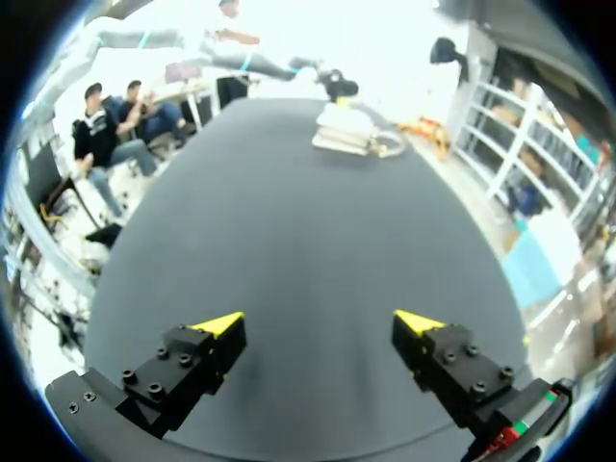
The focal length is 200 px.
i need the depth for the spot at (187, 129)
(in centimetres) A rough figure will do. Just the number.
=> 172
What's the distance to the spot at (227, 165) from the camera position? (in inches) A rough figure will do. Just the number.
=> 14
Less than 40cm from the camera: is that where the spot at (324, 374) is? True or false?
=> True.
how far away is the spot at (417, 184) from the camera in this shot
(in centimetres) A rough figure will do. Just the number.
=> 40
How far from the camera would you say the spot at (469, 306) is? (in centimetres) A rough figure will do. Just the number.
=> 22
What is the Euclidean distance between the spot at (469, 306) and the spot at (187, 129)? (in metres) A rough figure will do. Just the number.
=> 2.63
